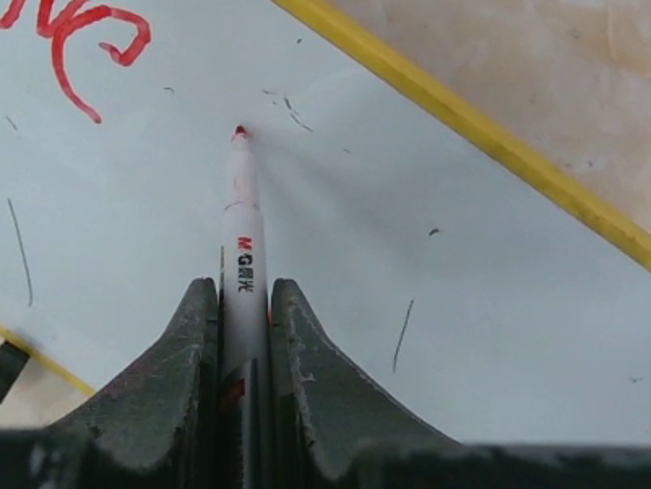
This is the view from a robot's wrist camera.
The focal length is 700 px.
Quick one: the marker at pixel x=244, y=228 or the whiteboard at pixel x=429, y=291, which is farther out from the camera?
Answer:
Probably the whiteboard.
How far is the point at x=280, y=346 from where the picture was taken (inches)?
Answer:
Close to 4.2 inches.
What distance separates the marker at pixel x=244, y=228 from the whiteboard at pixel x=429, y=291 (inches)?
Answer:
Somewhere around 2.7 inches.
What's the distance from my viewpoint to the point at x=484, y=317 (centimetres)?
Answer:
Depth: 19.6 centimetres.
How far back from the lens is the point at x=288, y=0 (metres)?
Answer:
I'd estimate 0.156 metres.
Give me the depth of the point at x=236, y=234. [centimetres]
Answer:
It's roughly 14.7 centimetres from the lens.
